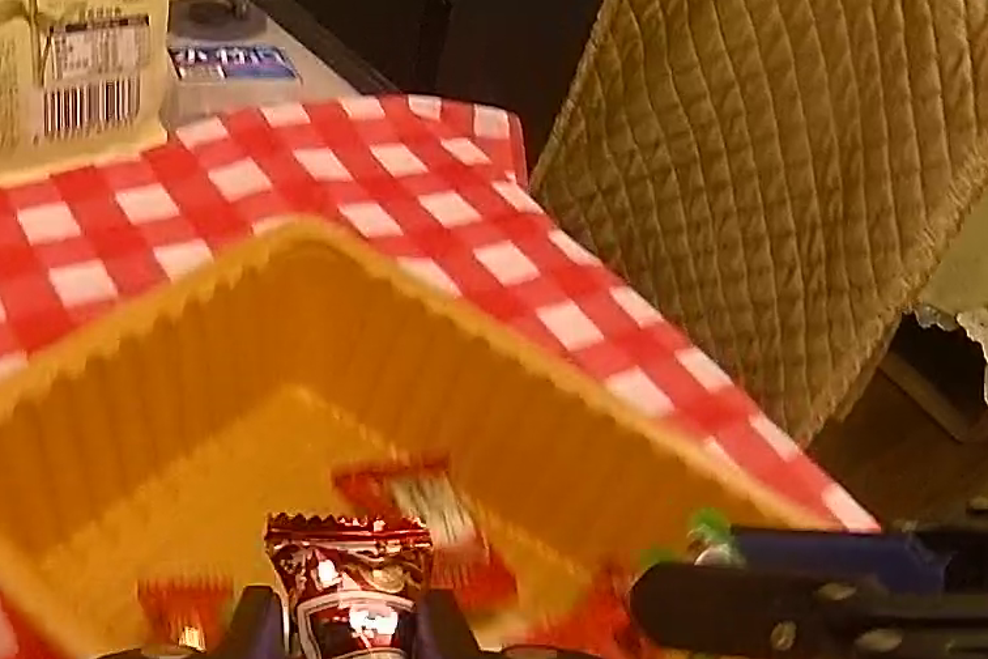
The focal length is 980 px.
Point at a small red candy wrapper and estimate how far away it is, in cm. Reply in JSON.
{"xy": [418, 492], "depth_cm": 36.0}
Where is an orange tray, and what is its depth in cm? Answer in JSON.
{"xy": [143, 450], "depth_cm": 36.5}
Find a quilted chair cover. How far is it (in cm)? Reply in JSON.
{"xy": [796, 97], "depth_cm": 79.5}
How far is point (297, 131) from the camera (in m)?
0.587
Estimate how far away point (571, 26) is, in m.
3.155
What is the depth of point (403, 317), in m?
0.398
